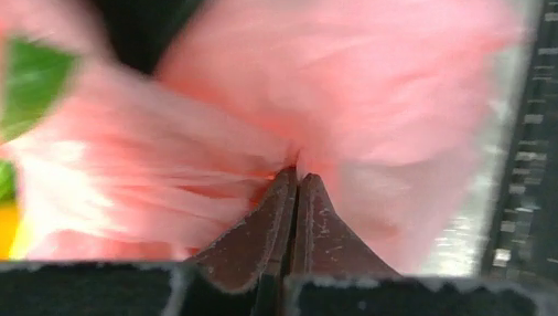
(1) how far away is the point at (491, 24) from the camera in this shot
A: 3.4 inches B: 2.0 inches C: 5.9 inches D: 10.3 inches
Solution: D: 10.3 inches
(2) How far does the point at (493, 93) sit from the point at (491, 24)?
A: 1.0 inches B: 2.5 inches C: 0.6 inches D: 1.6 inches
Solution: D: 1.6 inches
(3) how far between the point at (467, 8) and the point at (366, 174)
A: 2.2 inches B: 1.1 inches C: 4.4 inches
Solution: C: 4.4 inches
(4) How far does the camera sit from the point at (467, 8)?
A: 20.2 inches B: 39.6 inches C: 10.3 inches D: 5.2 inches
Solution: C: 10.3 inches
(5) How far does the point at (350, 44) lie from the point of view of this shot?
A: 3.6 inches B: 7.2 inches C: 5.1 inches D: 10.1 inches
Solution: D: 10.1 inches
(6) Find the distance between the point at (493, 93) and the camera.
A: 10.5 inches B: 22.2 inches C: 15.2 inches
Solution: A: 10.5 inches
